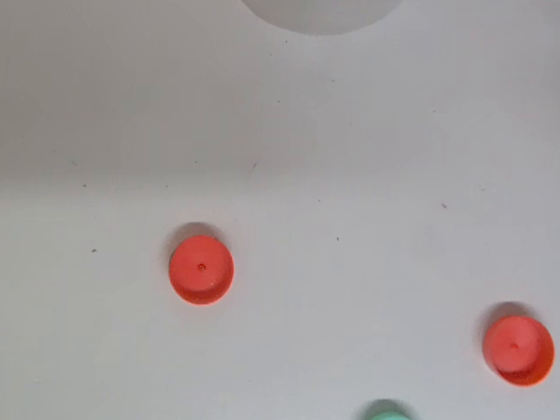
How wide is the red cap near column 201, row 264 from the gripper's point of view? Roughly is fine. Reply in plain English.
Answer: The real width of the red cap near column 201, row 264 is roughly 3 cm.
